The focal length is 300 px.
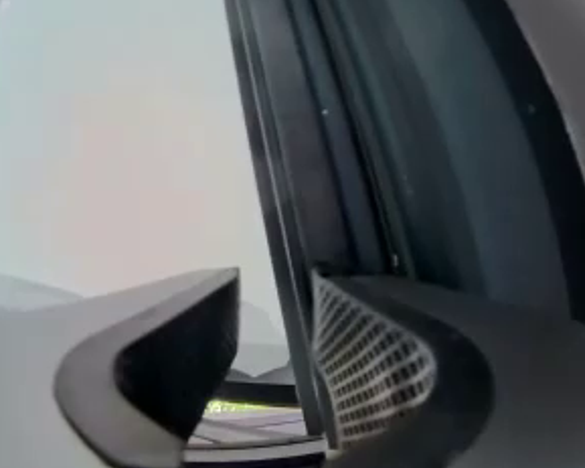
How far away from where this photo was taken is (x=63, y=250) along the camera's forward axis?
32.4 cm

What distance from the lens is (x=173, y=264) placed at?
0.897ft

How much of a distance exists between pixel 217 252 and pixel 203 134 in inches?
4.09

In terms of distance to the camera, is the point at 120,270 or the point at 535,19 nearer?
the point at 535,19

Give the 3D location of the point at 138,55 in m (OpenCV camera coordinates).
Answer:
(-0.174, -0.187, 0.273)

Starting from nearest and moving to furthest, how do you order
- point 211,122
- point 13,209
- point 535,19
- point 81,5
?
1. point 535,19
2. point 211,122
3. point 81,5
4. point 13,209

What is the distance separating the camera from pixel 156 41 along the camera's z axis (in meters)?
0.26

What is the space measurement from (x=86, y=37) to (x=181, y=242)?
12.50 inches

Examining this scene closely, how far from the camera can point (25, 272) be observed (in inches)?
14.08

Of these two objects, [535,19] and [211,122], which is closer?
[535,19]

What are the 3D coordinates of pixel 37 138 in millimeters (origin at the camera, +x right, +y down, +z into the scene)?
(-362, -106, 339)

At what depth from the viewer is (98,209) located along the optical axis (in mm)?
301

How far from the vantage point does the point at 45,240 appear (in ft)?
1.11

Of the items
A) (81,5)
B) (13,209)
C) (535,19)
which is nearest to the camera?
(535,19)

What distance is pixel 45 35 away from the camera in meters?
0.33

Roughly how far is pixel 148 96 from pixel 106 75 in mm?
86

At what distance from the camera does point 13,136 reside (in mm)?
363

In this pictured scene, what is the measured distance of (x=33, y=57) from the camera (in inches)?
13.46

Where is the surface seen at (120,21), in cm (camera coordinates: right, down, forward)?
(-21.8, -24.8, 27.8)

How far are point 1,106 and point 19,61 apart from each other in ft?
0.29

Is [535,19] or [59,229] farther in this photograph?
[59,229]

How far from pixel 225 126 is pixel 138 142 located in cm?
10.4

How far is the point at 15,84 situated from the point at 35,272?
1.071ft
